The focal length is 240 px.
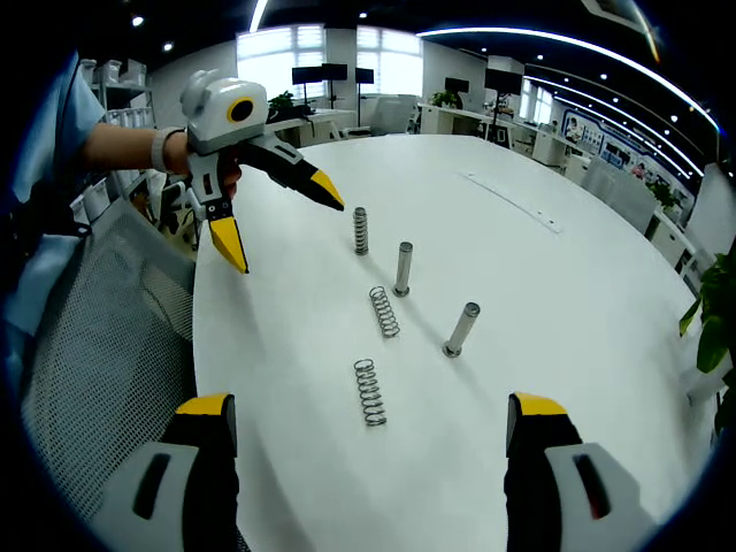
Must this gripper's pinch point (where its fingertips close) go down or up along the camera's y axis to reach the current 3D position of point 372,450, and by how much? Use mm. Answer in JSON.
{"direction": "down", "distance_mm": 58}

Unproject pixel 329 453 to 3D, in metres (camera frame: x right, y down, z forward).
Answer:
(-0.032, 0.122, 0.144)

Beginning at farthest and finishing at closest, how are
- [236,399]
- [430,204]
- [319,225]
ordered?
[430,204]
[319,225]
[236,399]

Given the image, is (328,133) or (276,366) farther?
(328,133)

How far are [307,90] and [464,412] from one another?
16.803 feet

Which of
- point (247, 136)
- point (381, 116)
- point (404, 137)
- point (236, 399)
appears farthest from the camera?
point (381, 116)

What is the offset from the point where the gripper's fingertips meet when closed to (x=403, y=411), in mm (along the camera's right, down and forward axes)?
(19, 35, 43)

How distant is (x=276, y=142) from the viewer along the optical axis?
0.22 metres

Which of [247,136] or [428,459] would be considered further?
[247,136]

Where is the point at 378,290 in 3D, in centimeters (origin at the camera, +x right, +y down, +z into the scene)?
(0.6, 0.6, 25.7)

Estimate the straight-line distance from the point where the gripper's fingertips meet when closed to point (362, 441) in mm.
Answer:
60

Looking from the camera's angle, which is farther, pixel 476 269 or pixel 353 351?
pixel 476 269

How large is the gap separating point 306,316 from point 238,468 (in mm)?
158

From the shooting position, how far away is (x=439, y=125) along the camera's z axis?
10.390 feet

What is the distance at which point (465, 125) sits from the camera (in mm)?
3286

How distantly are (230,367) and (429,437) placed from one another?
0.595 ft

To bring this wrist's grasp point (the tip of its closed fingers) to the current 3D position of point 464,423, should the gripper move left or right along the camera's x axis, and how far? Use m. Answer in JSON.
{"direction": "right", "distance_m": 0.067}

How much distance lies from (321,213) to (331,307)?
19.9 centimetres

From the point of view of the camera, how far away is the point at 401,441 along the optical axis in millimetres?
152

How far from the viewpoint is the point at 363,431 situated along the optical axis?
0.16 metres

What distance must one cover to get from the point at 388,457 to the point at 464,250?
0.26 m

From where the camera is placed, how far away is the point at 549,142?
3.28 metres

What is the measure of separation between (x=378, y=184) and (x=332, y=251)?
0.23m

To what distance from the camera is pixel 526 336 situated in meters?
0.21

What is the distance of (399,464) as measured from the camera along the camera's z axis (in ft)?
0.46

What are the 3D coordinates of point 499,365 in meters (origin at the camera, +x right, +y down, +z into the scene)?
(0.116, 0.073, 0.193)

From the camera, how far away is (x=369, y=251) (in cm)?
30.5
